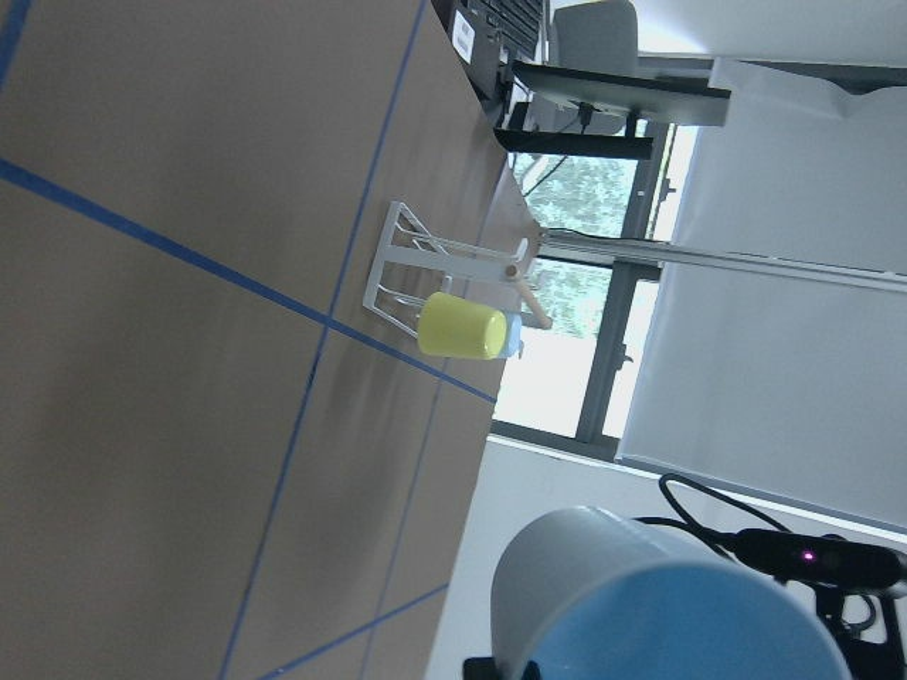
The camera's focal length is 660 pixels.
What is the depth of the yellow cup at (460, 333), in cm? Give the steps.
True size ≈ 7.5 cm
Edge pixels: (454, 357), (470, 300)
Size in pixels = sqrt((470 - 454)^2 + (357 - 300)^2) = 59 px
Depth = focal length * true size / size in pixels = 660 * 7.5 / 59 = 83.9 cm
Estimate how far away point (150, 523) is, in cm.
56.1
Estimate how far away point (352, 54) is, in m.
0.701
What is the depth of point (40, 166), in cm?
38.4
